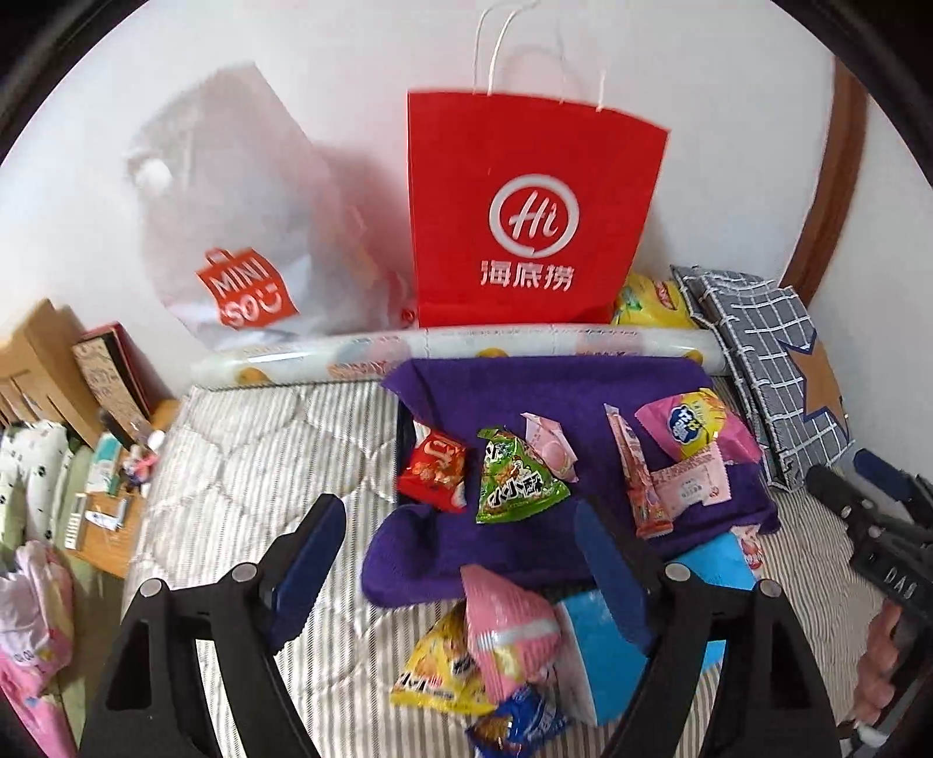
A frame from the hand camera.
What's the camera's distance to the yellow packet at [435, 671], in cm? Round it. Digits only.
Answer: 17
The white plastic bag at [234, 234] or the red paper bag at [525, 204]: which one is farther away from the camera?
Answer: red paper bag
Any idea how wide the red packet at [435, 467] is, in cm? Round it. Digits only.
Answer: 5
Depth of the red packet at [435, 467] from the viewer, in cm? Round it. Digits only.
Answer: 27
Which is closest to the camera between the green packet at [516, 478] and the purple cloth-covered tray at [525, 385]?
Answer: green packet
